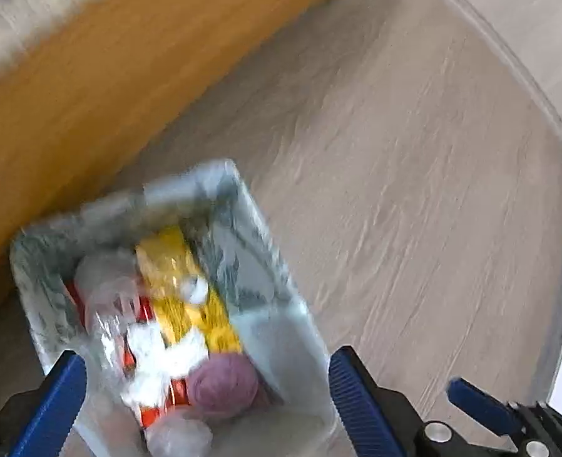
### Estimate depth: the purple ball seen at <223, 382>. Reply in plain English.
The depth of the purple ball seen at <223, 382> is 36.5 centimetres.

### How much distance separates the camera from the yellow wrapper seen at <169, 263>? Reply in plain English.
The yellow wrapper seen at <169, 263> lies at roughly 39.0 centimetres from the camera.

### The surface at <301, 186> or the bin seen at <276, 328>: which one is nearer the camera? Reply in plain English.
Weighing the surface at <301, 186> against the bin seen at <276, 328> for camera distance, the nearer is the bin seen at <276, 328>.

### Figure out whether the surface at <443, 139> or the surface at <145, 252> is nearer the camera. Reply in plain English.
Looking at the surface at <145, 252> and the surface at <443, 139>, what sits nearer the lens is the surface at <145, 252>.

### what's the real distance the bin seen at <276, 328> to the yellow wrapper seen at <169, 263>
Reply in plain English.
The distance separating the bin seen at <276, 328> and the yellow wrapper seen at <169, 263> is roughly 13.6 centimetres.

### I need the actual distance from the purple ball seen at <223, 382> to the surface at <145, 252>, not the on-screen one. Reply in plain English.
The purple ball seen at <223, 382> and the surface at <145, 252> sit about 15.5 centimetres from each other.

